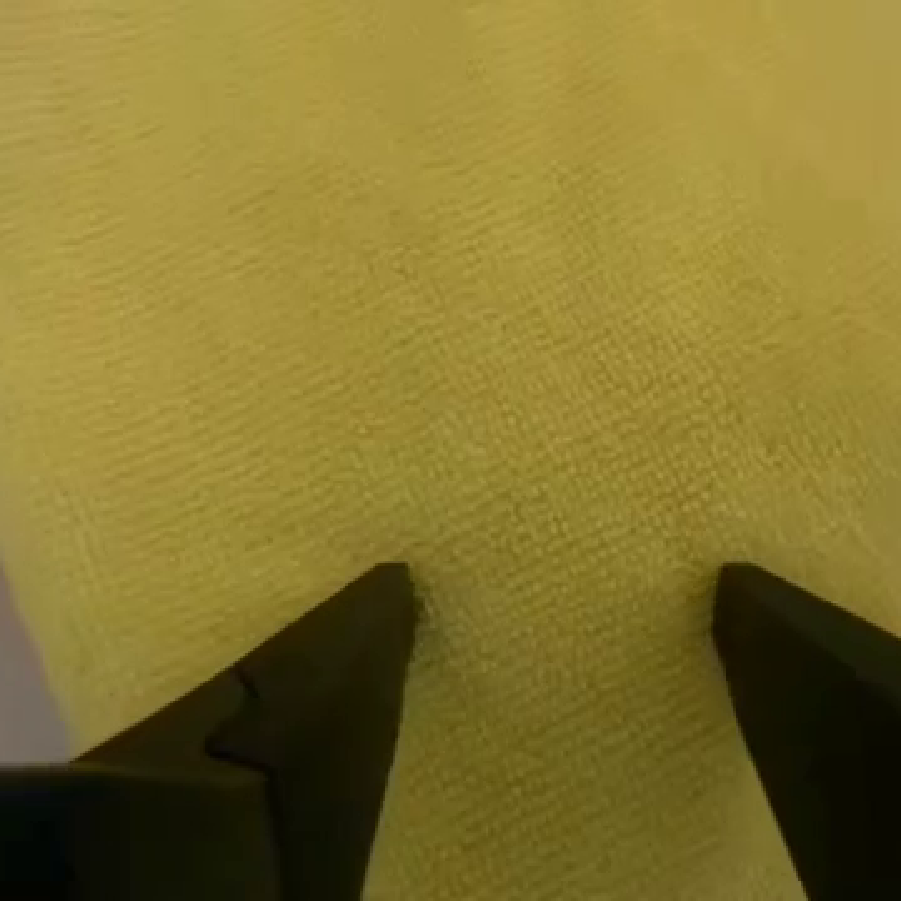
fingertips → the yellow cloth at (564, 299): 4.3 centimeters.
